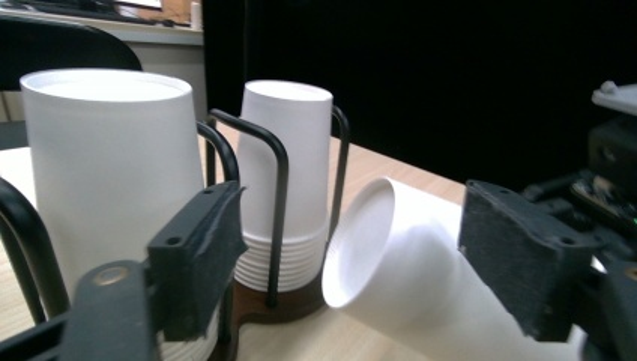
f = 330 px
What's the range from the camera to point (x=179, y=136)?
approximately 0.123 meters
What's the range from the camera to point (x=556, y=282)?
approximately 0.064 meters
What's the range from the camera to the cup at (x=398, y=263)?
approximately 0.104 meters
